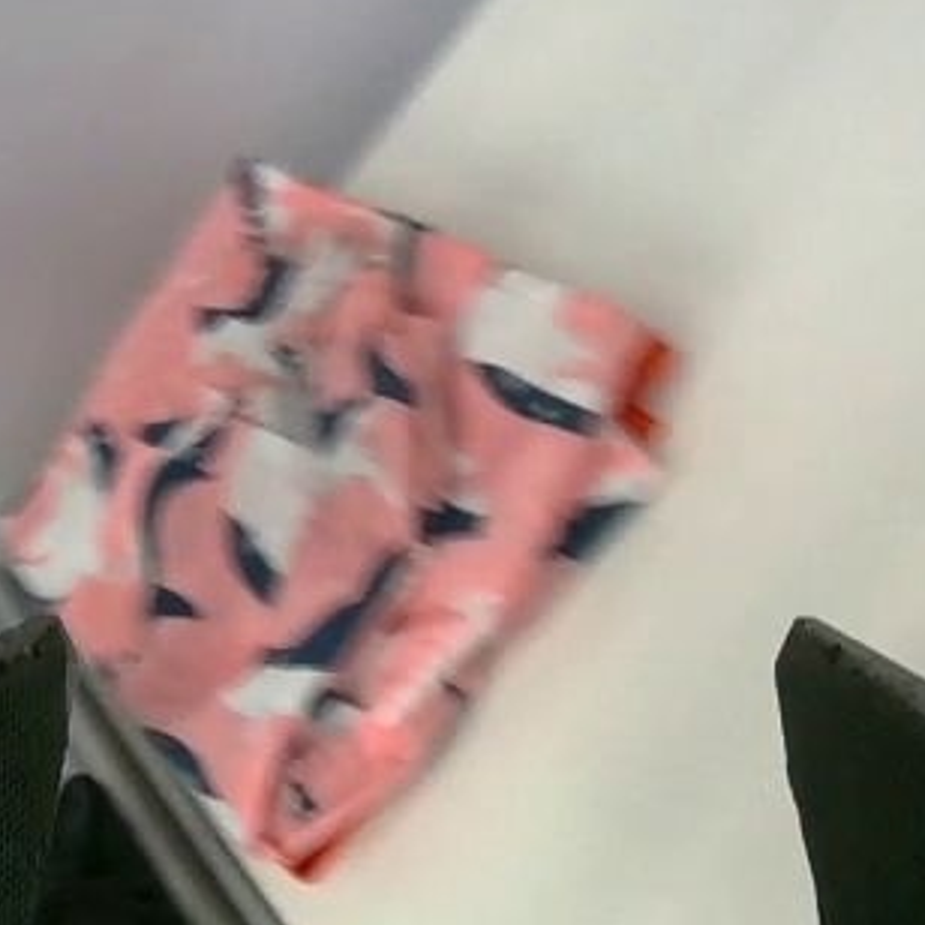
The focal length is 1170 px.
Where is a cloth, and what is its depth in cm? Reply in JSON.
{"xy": [352, 442], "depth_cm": 53.7}
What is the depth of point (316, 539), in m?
0.535
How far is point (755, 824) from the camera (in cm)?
42.0
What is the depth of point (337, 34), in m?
0.689
